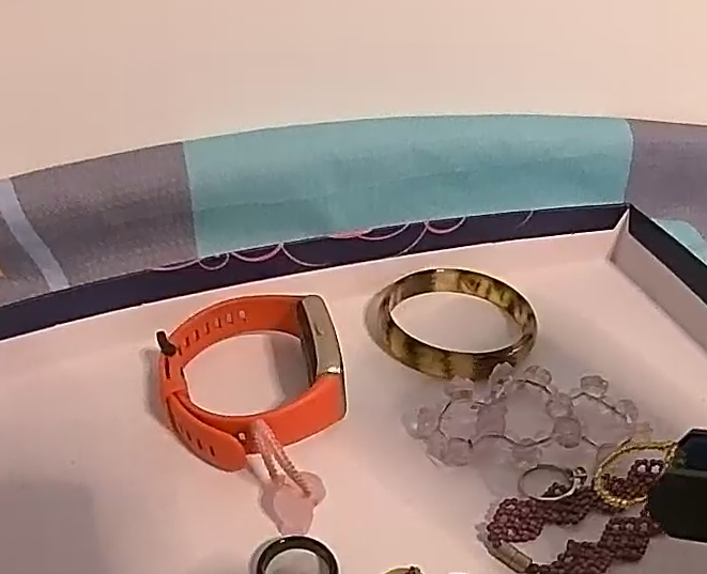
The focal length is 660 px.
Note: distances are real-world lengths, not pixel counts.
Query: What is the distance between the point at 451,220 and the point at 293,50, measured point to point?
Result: Around 0.117 meters
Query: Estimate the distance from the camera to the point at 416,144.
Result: Around 0.331 meters
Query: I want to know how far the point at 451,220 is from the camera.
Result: Around 0.271 meters
